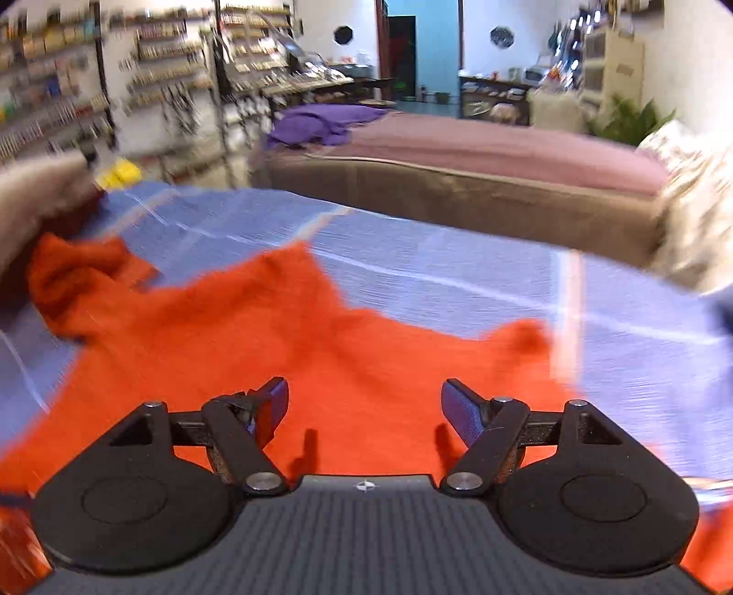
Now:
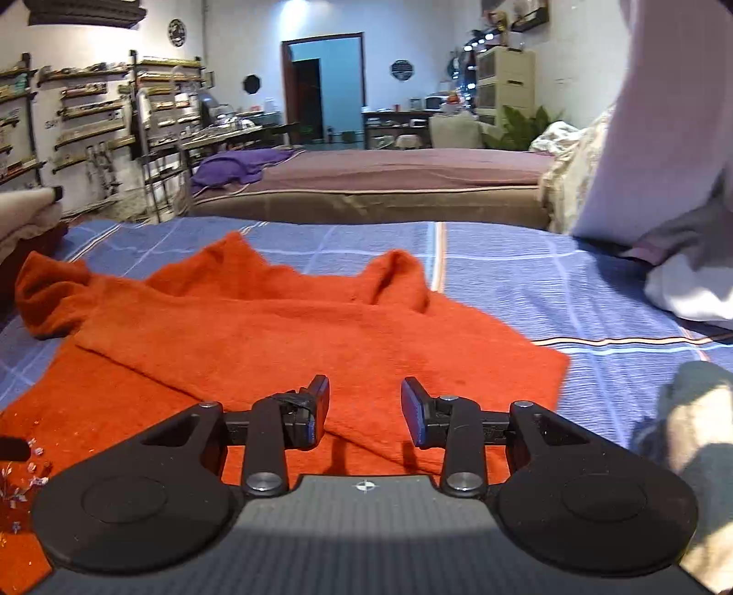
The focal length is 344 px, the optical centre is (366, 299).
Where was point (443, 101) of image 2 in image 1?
[544, 75]
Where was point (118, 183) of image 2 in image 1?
[197, 125]
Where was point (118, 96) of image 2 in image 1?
[199, 40]
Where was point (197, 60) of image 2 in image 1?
[285, 7]
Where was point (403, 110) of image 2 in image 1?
[501, 79]
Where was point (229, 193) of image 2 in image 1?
[310, 155]
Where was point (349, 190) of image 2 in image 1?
[448, 169]
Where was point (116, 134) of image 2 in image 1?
[196, 77]
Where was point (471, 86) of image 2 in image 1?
[574, 64]
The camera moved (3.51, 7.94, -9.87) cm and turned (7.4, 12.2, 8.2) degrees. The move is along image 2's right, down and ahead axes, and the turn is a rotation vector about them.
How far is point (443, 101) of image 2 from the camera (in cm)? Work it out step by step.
In image 1: (544, 75)
Lens distortion: too large to triangulate
Estimated depth ~ 386.0 cm
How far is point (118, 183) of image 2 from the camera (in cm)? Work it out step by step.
In image 1: (197, 125)
Lens distortion: too large to triangulate
Estimated depth ~ 258.7 cm
